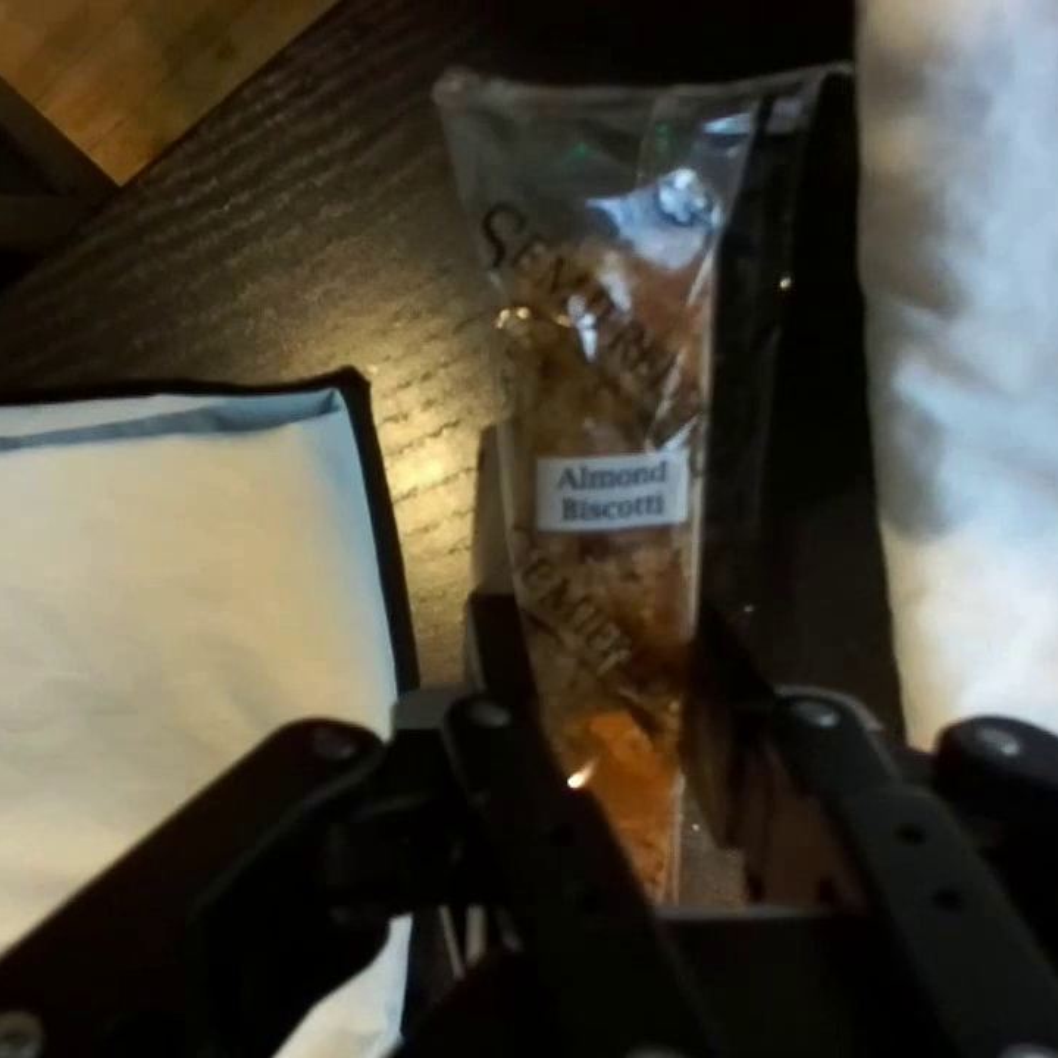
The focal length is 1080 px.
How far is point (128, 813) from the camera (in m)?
0.25
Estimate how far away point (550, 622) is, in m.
0.15
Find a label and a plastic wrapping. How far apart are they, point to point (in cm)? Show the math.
Label: at (603, 494), depth ≈ 14.9 cm
Plastic wrapping: at (595, 365), depth ≈ 14.6 cm
Gap across the image ≈ 1.7 cm
Depth gap = 14.9 - 14.6 = 0.3 cm
Total distance = √(gap across the image² + depth gap²) = √(1.7² + 0.3²) = 1.7 cm
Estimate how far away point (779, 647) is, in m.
0.22
